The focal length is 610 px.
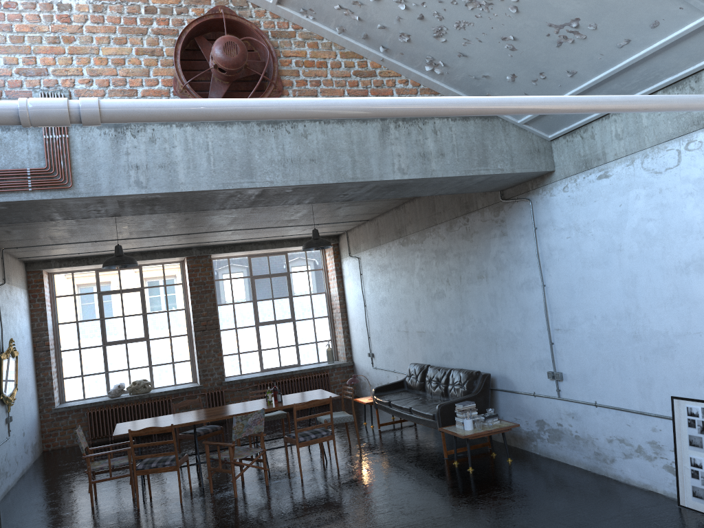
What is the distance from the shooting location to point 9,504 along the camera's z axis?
8564 millimetres

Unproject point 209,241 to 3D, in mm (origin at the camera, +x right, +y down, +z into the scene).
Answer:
(-3049, -478, 13031)

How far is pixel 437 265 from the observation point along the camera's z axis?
9.96 meters

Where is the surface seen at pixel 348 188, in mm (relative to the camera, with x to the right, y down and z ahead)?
(-40, -801, 6490)

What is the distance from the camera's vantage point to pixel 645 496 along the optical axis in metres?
5.91

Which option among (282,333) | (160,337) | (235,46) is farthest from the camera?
(282,333)

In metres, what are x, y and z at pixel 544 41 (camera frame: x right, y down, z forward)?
(1.69, -1.95, 5.36)

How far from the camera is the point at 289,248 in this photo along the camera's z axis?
14.6 metres

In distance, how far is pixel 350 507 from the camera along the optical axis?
6.66m

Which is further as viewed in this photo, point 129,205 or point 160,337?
point 160,337

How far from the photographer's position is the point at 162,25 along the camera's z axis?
229 inches

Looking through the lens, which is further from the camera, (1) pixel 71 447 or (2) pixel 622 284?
(1) pixel 71 447

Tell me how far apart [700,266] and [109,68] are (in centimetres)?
557

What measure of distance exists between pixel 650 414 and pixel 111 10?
6.42m

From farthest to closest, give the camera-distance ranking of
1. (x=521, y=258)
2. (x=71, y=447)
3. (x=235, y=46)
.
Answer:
(x=71, y=447) > (x=521, y=258) > (x=235, y=46)

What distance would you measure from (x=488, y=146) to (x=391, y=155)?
1.17 metres

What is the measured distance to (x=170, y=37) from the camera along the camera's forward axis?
19.1 ft

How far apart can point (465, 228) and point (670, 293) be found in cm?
372

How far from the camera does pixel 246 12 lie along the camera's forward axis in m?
6.10

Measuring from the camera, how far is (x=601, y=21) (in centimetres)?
490

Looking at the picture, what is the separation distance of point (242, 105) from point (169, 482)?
24.5 feet

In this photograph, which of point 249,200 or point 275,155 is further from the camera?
point 249,200

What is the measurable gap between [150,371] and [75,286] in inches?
100
